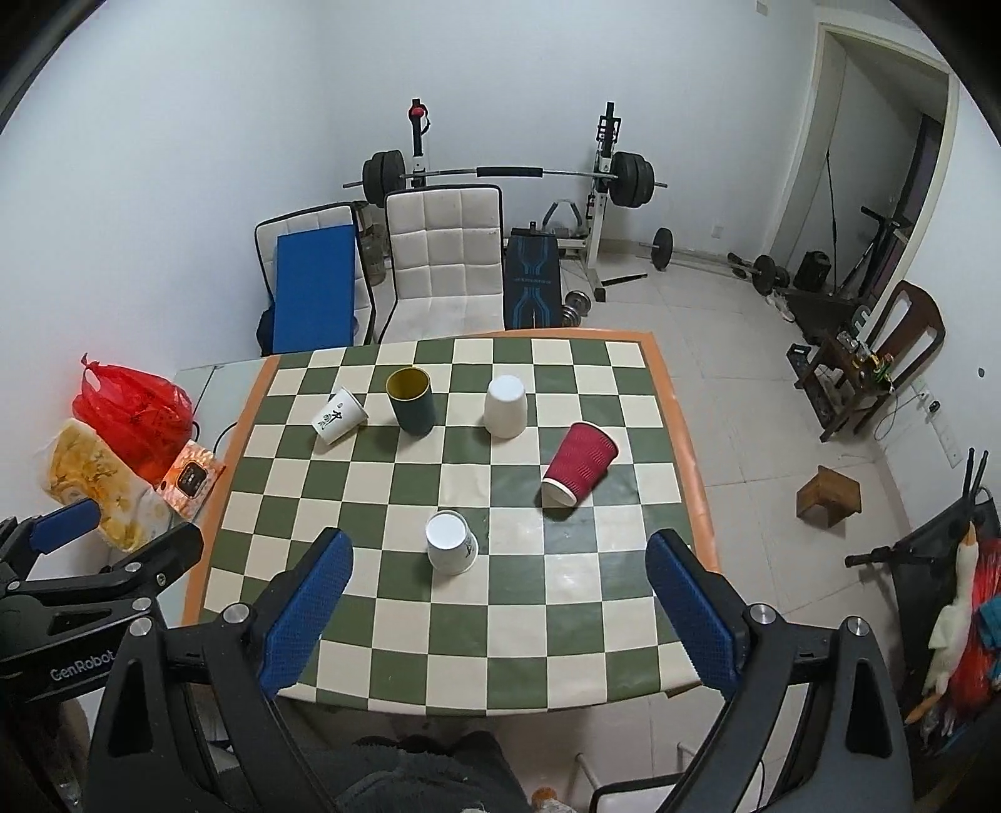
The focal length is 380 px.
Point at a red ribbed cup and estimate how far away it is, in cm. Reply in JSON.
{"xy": [579, 463], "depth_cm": 53.4}
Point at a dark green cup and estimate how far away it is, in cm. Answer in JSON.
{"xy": [411, 401], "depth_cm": 56.2}
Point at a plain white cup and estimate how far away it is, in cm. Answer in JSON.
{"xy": [505, 405], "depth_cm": 58.1}
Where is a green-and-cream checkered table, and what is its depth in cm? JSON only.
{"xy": [564, 657], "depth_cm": 43.9}
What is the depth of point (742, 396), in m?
1.753
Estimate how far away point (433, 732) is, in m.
0.901
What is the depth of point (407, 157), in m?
1.791
